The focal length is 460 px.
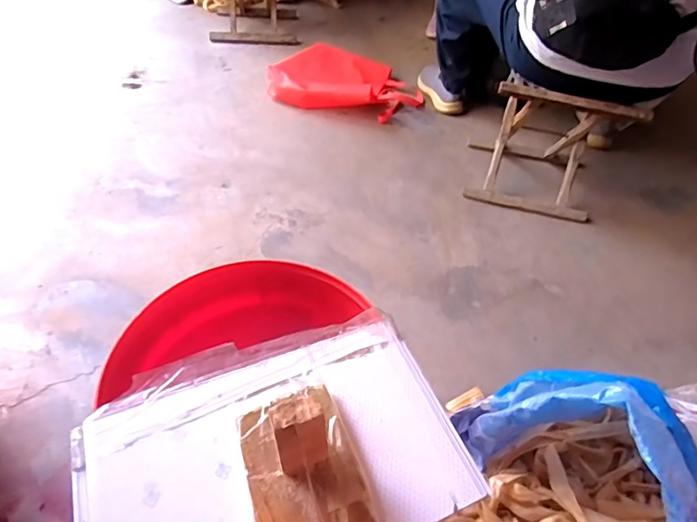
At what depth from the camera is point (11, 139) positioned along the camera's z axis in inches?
45.93

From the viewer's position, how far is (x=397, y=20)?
191.8 centimetres

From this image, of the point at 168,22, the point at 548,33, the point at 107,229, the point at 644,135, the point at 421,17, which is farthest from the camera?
the point at 421,17

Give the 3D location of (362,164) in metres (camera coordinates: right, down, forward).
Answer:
(0.038, -0.264, 1.264)

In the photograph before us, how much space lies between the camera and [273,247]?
1.041 meters

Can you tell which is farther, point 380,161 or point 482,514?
point 380,161

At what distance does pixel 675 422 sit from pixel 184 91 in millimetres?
1457

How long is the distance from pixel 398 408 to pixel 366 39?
1.739 meters

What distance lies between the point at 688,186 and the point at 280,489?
1349 millimetres

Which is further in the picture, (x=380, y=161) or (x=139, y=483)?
(x=380, y=161)

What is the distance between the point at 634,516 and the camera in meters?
0.630

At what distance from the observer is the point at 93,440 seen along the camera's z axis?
396mm

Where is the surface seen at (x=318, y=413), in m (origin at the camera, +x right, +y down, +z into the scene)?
(-0.022, 0.109, 0.331)

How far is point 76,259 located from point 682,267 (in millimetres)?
1325

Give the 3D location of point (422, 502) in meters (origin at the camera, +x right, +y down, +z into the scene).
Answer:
(0.060, 0.197, 0.378)

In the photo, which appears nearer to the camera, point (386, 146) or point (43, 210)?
point (43, 210)

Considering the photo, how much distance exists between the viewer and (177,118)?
1347 mm

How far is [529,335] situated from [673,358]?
293 mm

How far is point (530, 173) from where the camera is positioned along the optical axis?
51.24 inches

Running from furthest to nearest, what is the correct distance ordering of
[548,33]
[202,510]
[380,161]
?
[380,161], [548,33], [202,510]

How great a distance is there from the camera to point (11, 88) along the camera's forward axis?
133.5 centimetres

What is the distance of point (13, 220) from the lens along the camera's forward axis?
101.5 centimetres

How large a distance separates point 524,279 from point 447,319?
21.4 centimetres
